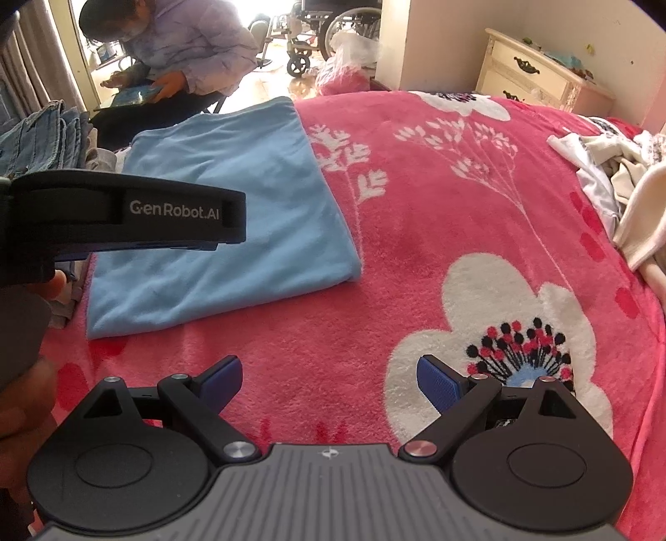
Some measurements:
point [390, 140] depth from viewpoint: 356 millimetres
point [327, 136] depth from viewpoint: 356 millimetres
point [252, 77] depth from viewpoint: 1737 millimetres
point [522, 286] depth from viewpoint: 254 millimetres
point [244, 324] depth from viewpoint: 232 millimetres
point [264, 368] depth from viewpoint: 217 millimetres
